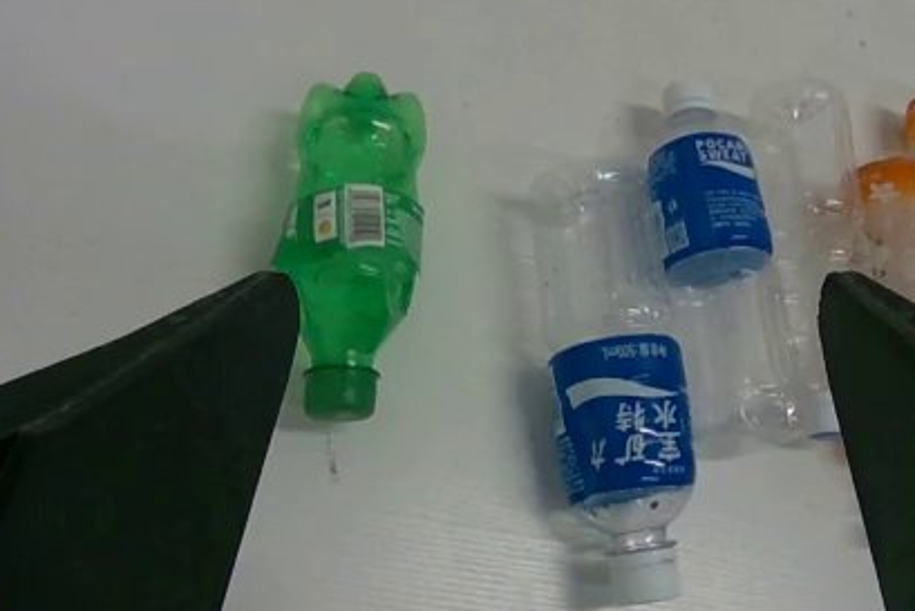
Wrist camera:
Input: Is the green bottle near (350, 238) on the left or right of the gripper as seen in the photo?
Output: Left
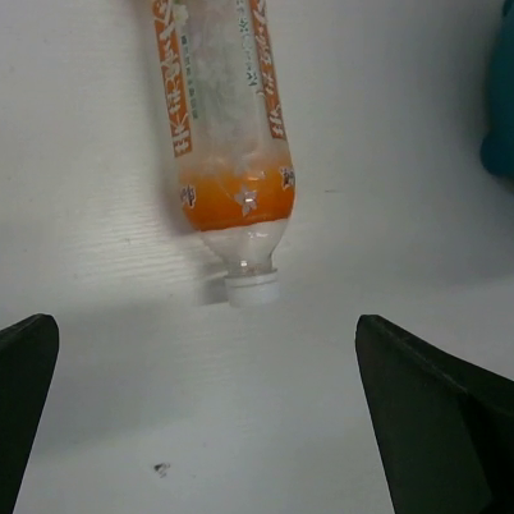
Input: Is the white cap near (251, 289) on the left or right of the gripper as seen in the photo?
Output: Right
